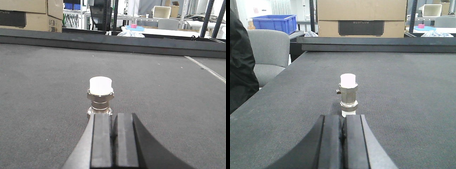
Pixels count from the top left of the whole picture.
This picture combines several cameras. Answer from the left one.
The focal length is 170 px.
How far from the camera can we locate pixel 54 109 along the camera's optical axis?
39.3 centimetres

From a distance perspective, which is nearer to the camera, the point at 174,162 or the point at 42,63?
the point at 174,162

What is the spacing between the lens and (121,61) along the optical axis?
77.3 cm

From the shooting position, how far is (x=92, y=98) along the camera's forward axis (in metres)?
0.304

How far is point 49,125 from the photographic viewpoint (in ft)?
1.111

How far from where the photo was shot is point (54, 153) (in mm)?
280

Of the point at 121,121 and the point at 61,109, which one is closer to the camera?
the point at 121,121

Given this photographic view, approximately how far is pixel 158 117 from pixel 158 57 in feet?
1.739

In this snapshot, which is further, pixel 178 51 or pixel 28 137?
pixel 178 51

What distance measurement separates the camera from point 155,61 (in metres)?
0.815

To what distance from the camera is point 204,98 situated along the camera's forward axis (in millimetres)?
496

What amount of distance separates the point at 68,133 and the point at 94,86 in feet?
0.340

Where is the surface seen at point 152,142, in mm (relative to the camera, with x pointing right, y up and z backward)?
(18, -30, -82)

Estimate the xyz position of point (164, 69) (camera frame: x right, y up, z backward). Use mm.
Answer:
(212, 38, -712)

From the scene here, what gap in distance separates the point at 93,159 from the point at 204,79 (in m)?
0.663

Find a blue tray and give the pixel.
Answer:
(134, 28)

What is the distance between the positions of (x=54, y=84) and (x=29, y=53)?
14.32 inches

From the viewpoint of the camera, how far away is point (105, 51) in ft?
3.027
